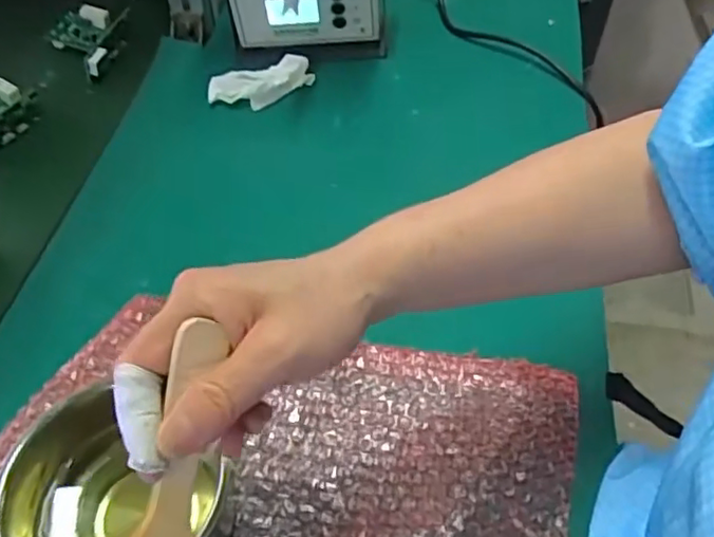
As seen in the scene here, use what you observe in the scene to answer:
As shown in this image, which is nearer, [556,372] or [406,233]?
[406,233]

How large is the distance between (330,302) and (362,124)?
0.42 meters

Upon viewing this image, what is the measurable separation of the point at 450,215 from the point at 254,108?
0.40 metres

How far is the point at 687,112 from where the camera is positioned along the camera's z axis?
0.28 m

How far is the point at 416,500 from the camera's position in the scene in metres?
0.38

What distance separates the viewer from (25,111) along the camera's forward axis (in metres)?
0.64

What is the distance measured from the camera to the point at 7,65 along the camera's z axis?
27.18 inches

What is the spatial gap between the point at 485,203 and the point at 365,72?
419 mm

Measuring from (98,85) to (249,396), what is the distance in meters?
0.58

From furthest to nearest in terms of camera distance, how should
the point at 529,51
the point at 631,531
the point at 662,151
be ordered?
the point at 529,51, the point at 631,531, the point at 662,151

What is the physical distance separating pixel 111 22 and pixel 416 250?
62.0cm

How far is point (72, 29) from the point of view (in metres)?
0.73

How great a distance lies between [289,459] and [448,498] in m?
0.11

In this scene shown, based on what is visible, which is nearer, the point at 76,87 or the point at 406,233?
the point at 406,233

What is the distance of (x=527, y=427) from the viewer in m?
0.41

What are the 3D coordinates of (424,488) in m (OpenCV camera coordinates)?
(0.040, 0.133, 0.389)

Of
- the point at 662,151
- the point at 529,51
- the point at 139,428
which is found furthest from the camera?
the point at 529,51

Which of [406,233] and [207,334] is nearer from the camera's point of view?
[207,334]

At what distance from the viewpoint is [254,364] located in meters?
0.25

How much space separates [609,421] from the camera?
0.43 meters

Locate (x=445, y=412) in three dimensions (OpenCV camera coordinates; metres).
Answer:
(0.059, 0.096, 0.431)

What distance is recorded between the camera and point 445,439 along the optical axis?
41.4 cm

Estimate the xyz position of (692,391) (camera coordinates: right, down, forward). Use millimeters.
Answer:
(601, 220, 1155)
